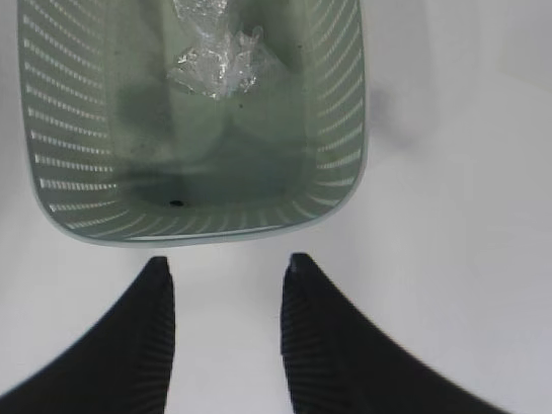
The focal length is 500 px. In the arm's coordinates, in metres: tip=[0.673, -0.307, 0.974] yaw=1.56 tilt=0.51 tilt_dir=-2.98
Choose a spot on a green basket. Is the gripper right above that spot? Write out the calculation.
Green basket: pixel (139, 161)
Where the gripper would land: (240, 243)
Offset right in the image ≈ -0.067 m
Offset up in the image ≈ 0.043 m
Image right, in the arm's axes = (cos(yaw), sin(yaw)) = (cos(1.56), sin(1.56)) = (0.011, 1.000)
Image up, in the arm's axes = (-sin(yaw), cos(yaw)) = (-1.000, 0.011)
Move = offset right × image right + offset up × image up = -0.067 × (0.011, 1.000) + 0.043 × (-1.000, 0.011) = (-0.044, -0.067) m
New position = tip + move = (0.673, -0.307) + (-0.044, -0.067) = (0.629, -0.374) m
Length of the move = √((-0.044)² + (-0.067)²) = 0.080 m
Lined up (within 0.02 m)? 0.080 ≥ 0.02, so no
